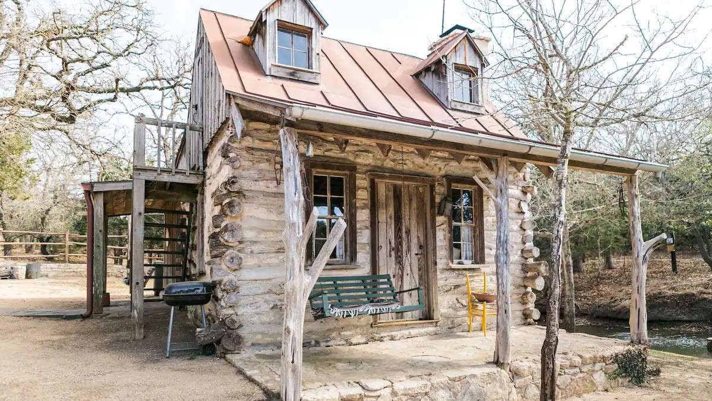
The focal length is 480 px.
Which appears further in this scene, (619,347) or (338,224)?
(619,347)

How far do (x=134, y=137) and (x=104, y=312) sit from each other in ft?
12.8

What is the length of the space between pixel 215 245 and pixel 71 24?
29.5 ft

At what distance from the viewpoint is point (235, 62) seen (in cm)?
688

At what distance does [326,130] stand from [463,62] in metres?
4.43

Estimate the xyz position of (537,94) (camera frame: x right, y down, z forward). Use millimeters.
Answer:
(2650, -1548, 7055)

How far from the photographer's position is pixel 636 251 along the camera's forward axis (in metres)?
7.22

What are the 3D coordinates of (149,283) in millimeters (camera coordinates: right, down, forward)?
(-6505, 2613, 15227)

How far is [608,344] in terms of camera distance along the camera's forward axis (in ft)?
21.6

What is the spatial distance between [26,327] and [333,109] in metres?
6.26

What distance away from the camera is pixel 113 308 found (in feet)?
31.6

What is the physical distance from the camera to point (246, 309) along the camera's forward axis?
19.1ft

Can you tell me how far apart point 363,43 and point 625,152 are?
7486 mm

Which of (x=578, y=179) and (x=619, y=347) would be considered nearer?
(x=619, y=347)

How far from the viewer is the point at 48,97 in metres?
10.6

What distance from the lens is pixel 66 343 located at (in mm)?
6445

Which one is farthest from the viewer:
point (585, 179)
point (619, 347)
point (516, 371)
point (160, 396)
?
point (585, 179)

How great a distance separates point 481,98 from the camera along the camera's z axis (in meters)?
8.66

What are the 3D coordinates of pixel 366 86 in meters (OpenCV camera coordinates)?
(0.16, -1.79, 7.61)

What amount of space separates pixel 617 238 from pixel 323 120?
17.3 m

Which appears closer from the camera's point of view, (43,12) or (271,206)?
(271,206)

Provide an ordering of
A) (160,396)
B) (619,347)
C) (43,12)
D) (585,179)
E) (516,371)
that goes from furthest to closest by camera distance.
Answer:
(585,179) → (43,12) → (619,347) → (516,371) → (160,396)

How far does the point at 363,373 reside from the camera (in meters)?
4.84
